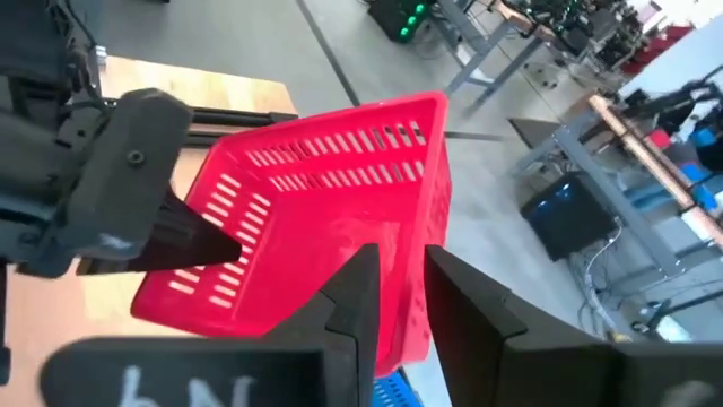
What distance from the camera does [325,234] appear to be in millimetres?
228

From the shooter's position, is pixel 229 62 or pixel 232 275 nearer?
pixel 232 275

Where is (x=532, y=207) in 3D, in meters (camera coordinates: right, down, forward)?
(1.360, 0.033, 2.921)

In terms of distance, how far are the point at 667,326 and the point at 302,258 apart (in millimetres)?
3636

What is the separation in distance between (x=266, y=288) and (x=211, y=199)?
64 millimetres

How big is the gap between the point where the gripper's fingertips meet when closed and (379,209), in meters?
0.109

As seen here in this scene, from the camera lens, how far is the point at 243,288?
236 mm

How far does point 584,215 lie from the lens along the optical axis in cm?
260.7

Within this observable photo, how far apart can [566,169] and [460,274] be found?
3.507 meters

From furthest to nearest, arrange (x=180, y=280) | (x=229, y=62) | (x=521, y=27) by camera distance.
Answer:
(x=521, y=27) → (x=229, y=62) → (x=180, y=280)

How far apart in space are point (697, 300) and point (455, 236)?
2.190m

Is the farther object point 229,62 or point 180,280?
point 229,62

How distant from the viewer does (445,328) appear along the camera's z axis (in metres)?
0.086

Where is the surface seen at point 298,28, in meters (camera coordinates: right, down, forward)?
(-0.487, -1.350, 2.839)

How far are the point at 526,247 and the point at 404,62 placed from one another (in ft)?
6.674

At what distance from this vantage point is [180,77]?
649 millimetres

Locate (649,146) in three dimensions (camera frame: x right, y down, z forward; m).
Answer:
(1.955, -0.387, 2.478)

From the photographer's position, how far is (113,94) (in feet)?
1.817

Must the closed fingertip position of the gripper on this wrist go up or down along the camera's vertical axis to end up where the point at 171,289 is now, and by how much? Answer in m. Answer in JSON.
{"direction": "down", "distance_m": 0.031}

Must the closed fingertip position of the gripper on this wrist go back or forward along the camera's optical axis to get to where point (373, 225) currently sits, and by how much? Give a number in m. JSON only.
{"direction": "forward", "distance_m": 0.105}

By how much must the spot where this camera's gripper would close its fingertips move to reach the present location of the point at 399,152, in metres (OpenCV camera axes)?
(0.010, -0.047, 0.094)

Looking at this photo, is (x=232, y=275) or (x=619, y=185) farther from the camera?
(x=619, y=185)

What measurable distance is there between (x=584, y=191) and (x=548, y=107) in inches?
110.88

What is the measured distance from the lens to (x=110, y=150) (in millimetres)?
120

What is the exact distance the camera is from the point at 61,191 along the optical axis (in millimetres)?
121

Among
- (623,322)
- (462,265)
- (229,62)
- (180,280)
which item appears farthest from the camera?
(623,322)

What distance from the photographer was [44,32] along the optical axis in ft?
1.246
